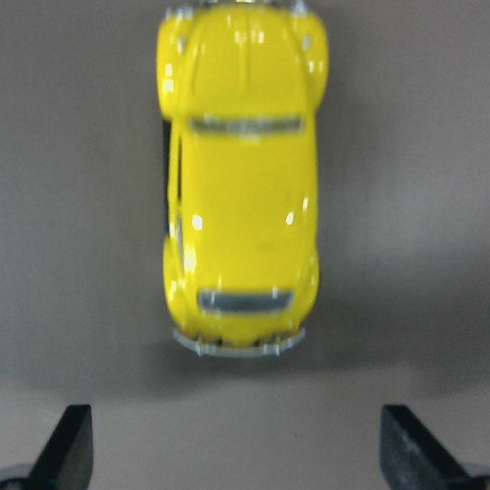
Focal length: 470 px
Prompt: Can you see the yellow beetle car?
Response: yes

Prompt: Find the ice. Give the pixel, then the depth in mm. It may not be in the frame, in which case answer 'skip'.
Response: skip

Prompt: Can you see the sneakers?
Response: no

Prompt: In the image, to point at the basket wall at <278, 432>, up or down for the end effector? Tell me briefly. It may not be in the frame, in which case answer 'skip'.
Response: skip

